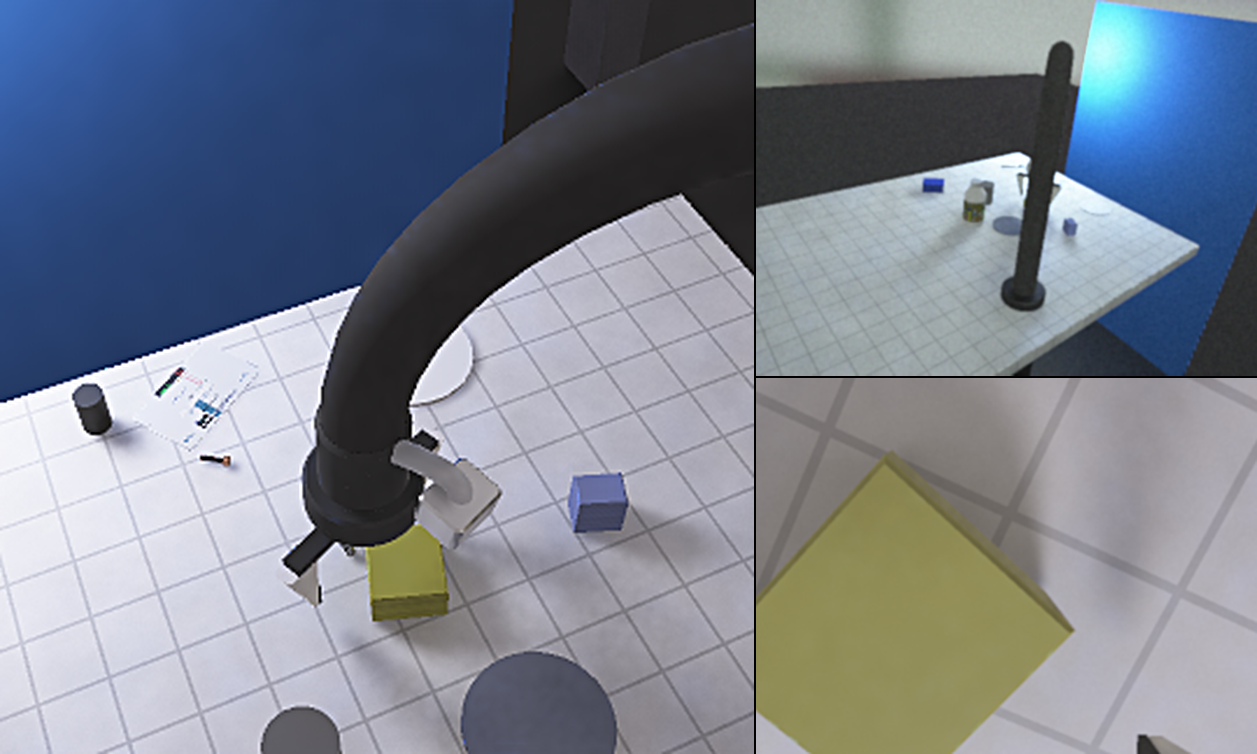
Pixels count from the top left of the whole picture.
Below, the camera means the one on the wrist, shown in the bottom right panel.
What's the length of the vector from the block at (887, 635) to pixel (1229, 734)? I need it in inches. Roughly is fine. 4 inches
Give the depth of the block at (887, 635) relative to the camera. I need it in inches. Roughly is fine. 4 inches
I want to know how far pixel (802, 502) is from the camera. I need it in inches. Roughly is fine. 5 inches
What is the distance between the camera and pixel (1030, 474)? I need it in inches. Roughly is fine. 5 inches
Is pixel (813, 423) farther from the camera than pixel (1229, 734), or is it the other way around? pixel (1229, 734)
